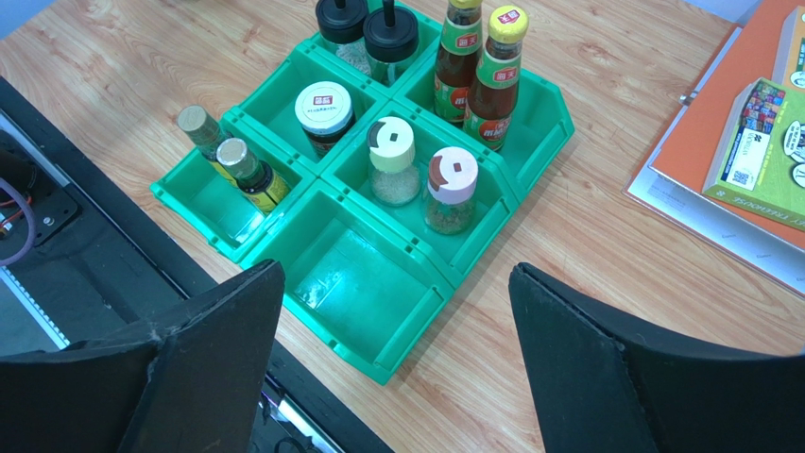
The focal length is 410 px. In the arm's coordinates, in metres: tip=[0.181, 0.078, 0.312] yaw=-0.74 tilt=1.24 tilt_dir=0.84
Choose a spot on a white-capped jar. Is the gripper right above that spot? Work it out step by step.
White-capped jar: at (325, 113)
Spot straight below the gripper: (409, 337)
Offset right in the picture ≈ -0.085 m
Offset up in the picture ≈ 0.224 m
Picture right, in the arm's axes = (cos(yaw), sin(yaw)) = (cos(-0.74), sin(-0.74)) = (0.738, -0.674)
Picture up, in the arm's axes = (-sin(yaw), cos(yaw)) = (0.674, 0.738)
Move = offset right × picture right + offset up × picture up = -0.085 × (0.738, -0.674) + 0.224 × (0.674, 0.738) = (0.088, 0.223) m
Target = tip + move = (0.181, 0.078) + (0.088, 0.223) = (0.269, 0.301) m
Length of the move = √(0.088² + 0.223²) = 0.240 m
Lined up (within 0.02 m)? 0.240 ≥ 0.02, so no
